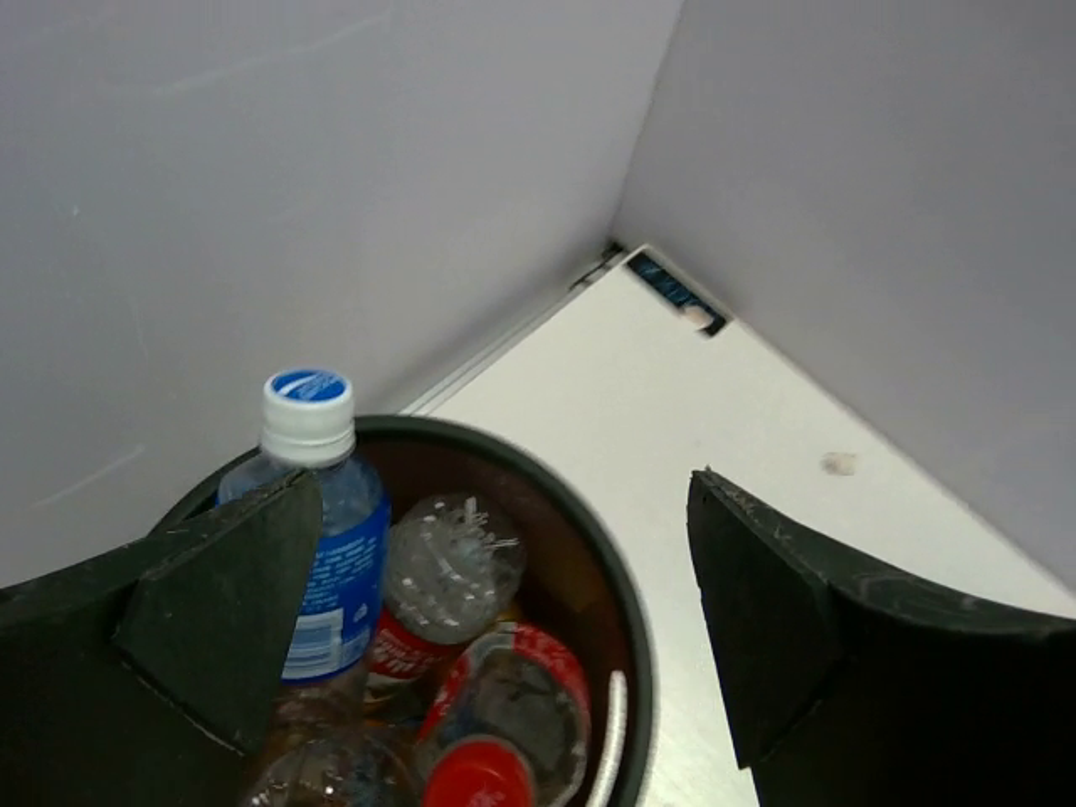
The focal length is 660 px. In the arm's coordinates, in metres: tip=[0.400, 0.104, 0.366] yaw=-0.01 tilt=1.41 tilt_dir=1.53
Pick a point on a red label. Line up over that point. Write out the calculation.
Red label: pixel (400, 656)
Spot straight below the gripper: (451, 627)
Error right in the image ≈ -0.021 m
Error up in the image ≈ -0.009 m
Image right, in the arm's axes = (cos(yaw), sin(yaw)) = (cos(-0.01), sin(-0.01)) = (1.000, -0.010)
Image up, in the arm's axes = (-sin(yaw), cos(yaw)) = (0.010, 1.000)
Move = error right × image right + error up × image up = -0.021 × (1.000, -0.010) + (-0.009) × (0.010, 1.000) = (-0.021, -0.009) m
Target = tip + move = (0.400, 0.104) + (-0.021, -0.009) = (0.379, 0.095) m
Distance to move = √((-0.021)² + (-0.009)²) = 0.023 m
Lined up before the move (within 0.02 m)? 0.023 ≥ 0.02, so no
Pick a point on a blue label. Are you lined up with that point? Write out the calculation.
Blue label: pixel (342, 604)
Spot straight below the gripper: (451, 627)
Error right in the image ≈ -0.042 m
Error up in the image ≈ -0.003 m
Image right, in the arm's axes = (cos(yaw), sin(yaw)) = (cos(-0.01), sin(-0.01)) = (1.000, -0.010)
Image up, in the arm's axes = (-sin(yaw), cos(yaw)) = (0.010, 1.000)
Move = error right × image right + error up × image up = -0.042 × (1.000, -0.010) + (-0.003) × (0.010, 1.000) = (-0.042, -0.003) m
Target = tip + move = (0.400, 0.104) + (-0.042, -0.003) = (0.358, 0.101) m
Distance to move = √((-0.042)² + (-0.003)²) = 0.042 m
Lined up (within 0.02 m)? 0.042 ≥ 0.02, so no
